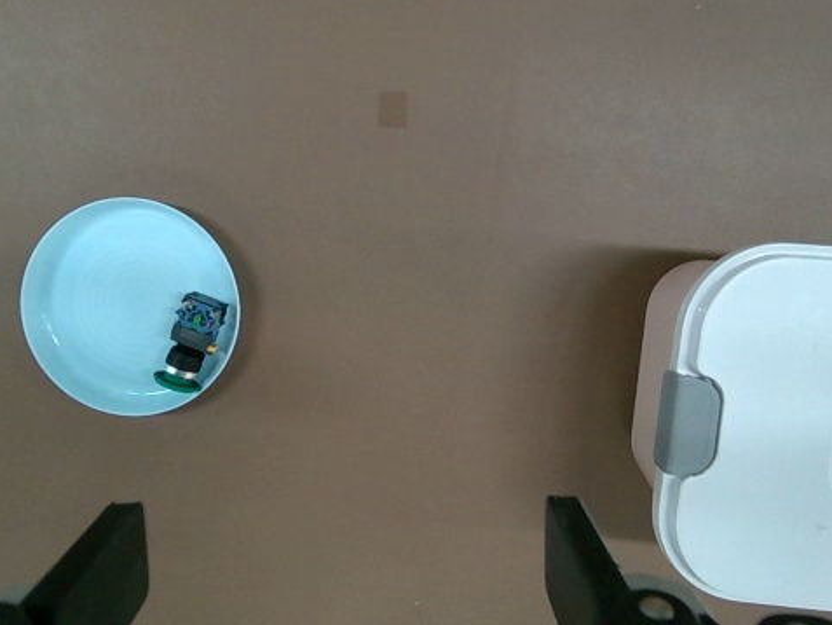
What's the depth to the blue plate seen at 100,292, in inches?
22.8
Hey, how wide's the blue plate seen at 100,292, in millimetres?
185
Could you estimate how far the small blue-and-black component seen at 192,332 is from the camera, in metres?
0.548
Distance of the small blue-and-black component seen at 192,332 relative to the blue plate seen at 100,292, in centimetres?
9.9
